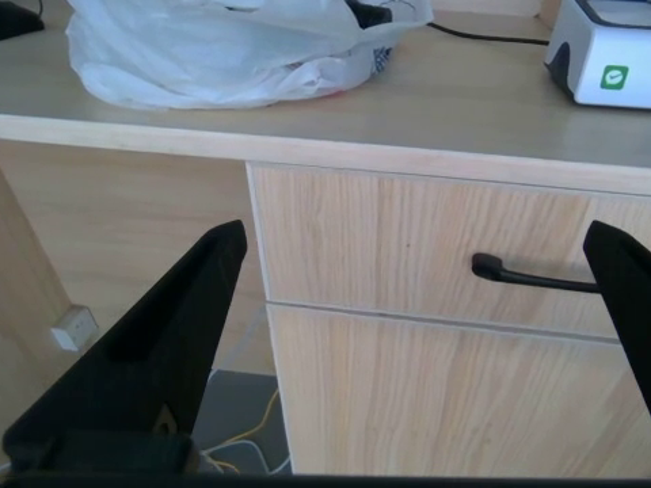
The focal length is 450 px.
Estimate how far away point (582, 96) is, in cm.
33.8
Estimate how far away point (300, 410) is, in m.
0.481
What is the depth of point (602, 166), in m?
0.270
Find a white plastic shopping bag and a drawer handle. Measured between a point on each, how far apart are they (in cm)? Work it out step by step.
White plastic shopping bag: pixel (164, 53), depth ~ 27.8 cm
Drawer handle: pixel (487, 265), depth ~ 32.2 cm
Offset in the image plane ~ 25.2 cm
Depth offset = 32.2 - 27.8 = 4.4 cm
Straight-line distance = sqrt(offset in the image plane**2 + depth offset**2) = sqrt(25.2**2 + 4.4**2) = 25.6 cm
